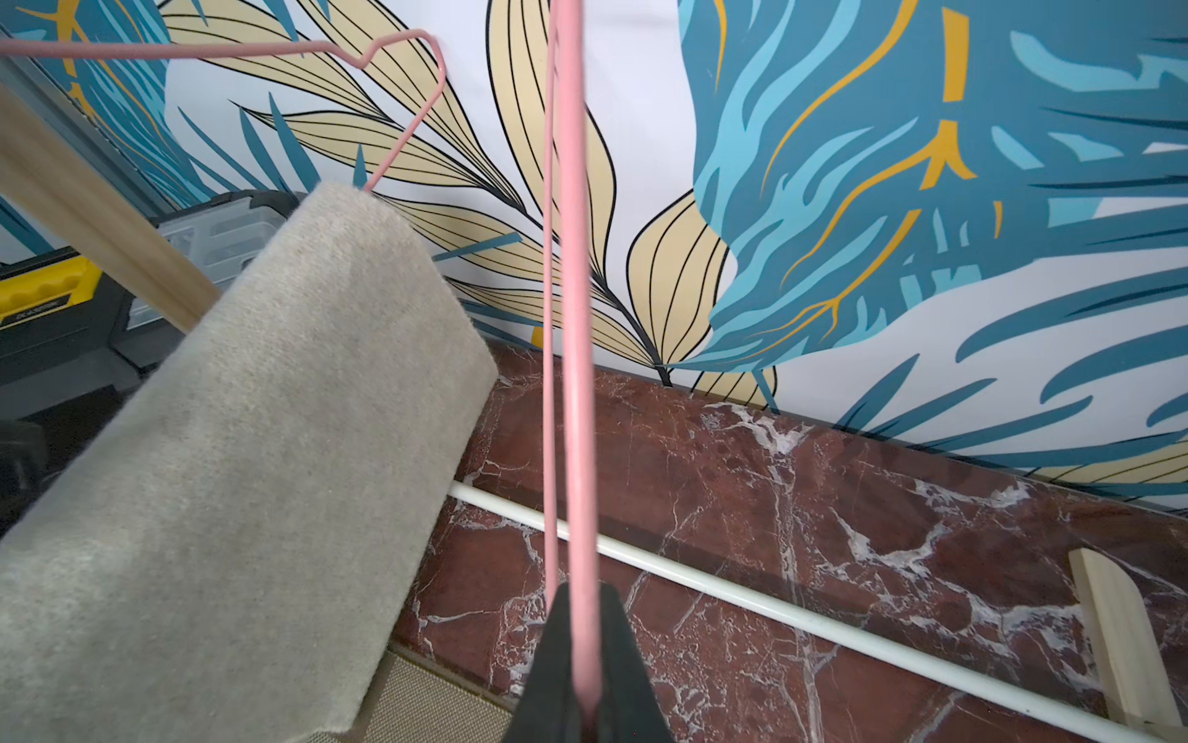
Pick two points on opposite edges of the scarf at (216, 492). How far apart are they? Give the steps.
True size ≈ 22.1 cm
Opposite edges: (122, 408), (386, 645)
Size in pixels = √((386 - 122)² + (645 - 408)²) = 355 px
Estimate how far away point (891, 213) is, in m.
0.26
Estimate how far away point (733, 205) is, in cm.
29.0
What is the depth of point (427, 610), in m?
0.35
